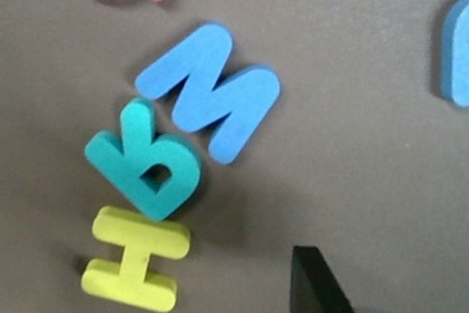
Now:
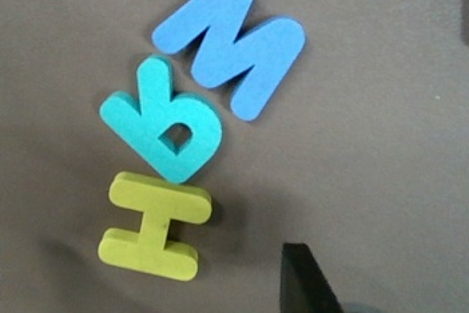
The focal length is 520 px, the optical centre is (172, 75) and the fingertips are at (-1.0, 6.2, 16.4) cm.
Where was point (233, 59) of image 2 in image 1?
[211, 106]
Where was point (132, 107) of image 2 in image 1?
[116, 148]
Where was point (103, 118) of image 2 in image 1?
[88, 157]
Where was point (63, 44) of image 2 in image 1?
[52, 85]
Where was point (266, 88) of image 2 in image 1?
[242, 134]
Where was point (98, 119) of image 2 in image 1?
[83, 157]
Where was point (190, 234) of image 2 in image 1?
[170, 267]
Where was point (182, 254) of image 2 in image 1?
[161, 287]
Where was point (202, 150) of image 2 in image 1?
[181, 190]
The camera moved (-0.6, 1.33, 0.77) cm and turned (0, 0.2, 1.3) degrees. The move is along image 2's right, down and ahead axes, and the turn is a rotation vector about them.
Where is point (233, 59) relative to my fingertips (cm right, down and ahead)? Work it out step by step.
In image 1: (211, 106)
Lens distortion: small
Corrected for the turn = (211, 106) rotated by (0, -0.2, -1.3) degrees = (210, 105)
Parallax in y = 105 - 59 = 46 px
Pixels from centre = 105 - 75 = 30 px
Depth = (focal length * move down - pixels from centre * move ahead) / parallax = (520 * 1.33 - 30 * 0.77) / 46 = (691.6 - 23.1) / 46 = 668.5 / 46 = 14.5 cm
Right of the camera = (x - centre x) * depth / focal length = (233 - 172) * 14.5 / 520 = 1.7 cm
Down from the camera = (y - centre y) * depth / focal length = (59 - 75) * 14.5 / 520 = -0.4 cm
Offset = (right, down, depth) - fingertips = (1.7, -0.4, 14.5) - (-1.0, 6.2, 16.4) = (2.7, -6.6, -1.9) cm
Between the fingers? no
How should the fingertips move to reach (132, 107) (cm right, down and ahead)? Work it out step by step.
In image 1: (116, 148)
Lens distortion: small
Corrected for the turn = (116, 148) rotated by (0, -0.2, -1.3) degrees = (116, 149)
Parallax in y = 149 - 107 = 42 px
Pixels from centre = 149 - 75 = 74 px
Depth = (focal length * move down - pixels from centre * move ahead) / parallax = (520 * 1.33 - 74 * 0.77) / 42 = (691.6 - 56.98) / 42 = 634.62 / 42 = 15.1 cm
Right of the camera = (x - centre x) * depth / focal length = (132 - 172) * 15.1 / 520 = -1.2 cm
Down from the camera = (y - centre y) * depth / focal length = (107 - 75) * 15.1 / 520 = 0.9 cm
Offset = (right, down, depth) - fingertips = (-1.2, 0.9, 15.1) - (-1.0, 6.2, 16.4) = (-0.2, -5.3, -1.3) cm
Between the fingers? no
